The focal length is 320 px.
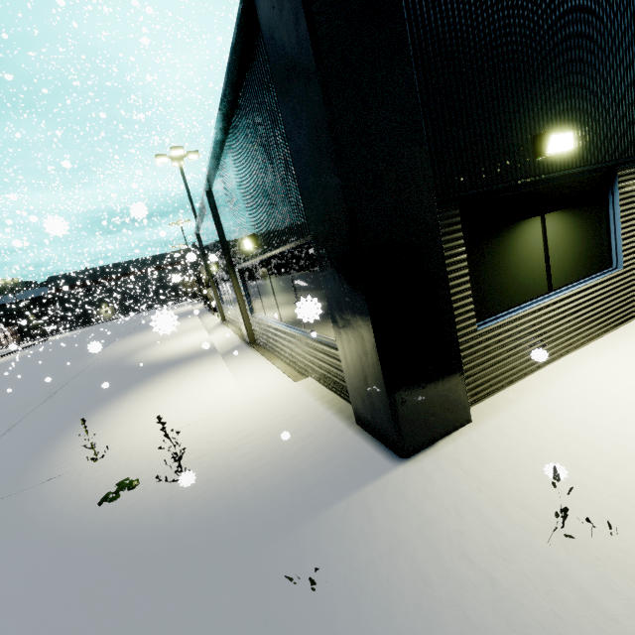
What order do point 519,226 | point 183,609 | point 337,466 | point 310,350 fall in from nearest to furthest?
1. point 183,609
2. point 337,466
3. point 519,226
4. point 310,350

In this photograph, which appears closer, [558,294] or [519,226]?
[519,226]

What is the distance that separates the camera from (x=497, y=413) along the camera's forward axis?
355 centimetres

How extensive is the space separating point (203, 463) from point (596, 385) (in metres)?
4.73

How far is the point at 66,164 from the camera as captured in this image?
6.96 metres

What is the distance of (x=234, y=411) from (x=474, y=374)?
3735mm

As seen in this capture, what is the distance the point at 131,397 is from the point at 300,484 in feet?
20.1

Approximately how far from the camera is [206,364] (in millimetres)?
8906

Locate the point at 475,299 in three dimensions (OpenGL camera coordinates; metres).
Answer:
(1.92, 0.22, -3.84)

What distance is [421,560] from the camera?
2166mm

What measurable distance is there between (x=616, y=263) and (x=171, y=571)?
6.81 m

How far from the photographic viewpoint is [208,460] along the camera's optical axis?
4.02m

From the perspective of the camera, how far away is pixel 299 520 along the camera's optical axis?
9.05ft

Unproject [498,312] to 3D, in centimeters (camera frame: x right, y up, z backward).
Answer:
(229, 7, -401)

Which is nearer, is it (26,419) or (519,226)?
(519,226)

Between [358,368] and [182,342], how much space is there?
39.4 ft

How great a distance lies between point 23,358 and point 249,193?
33.3 metres

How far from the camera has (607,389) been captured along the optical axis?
3477 millimetres

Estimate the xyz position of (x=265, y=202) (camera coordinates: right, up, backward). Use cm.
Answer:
(-89, 195, -541)

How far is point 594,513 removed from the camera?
2.20 m

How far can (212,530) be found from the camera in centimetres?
289

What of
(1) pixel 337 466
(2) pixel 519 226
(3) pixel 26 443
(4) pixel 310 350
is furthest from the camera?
(3) pixel 26 443

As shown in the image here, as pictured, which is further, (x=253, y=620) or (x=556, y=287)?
(x=556, y=287)
